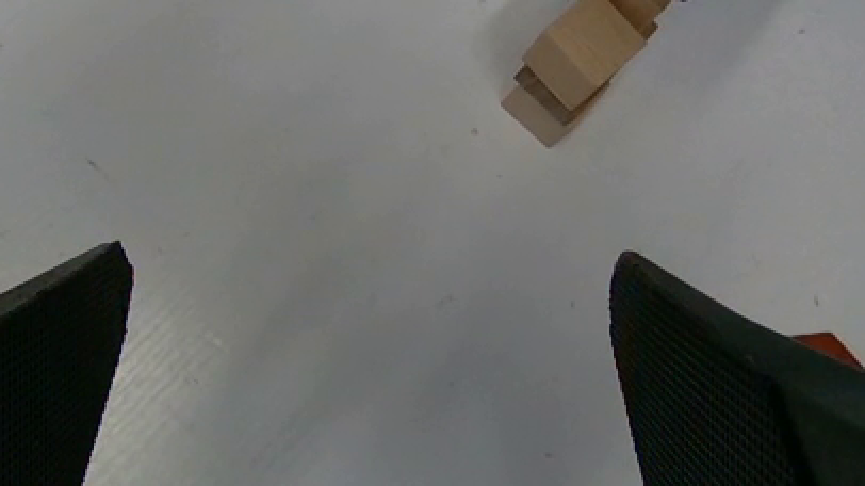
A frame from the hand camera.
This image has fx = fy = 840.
> To pick up the light tan cube at x=586, y=45, how wide is it across?
A: 0.7 inches
B: 1.5 inches
B
> depth of the light tan cube at x=586, y=45
A: 26.2 inches
B: 12.3 inches
B
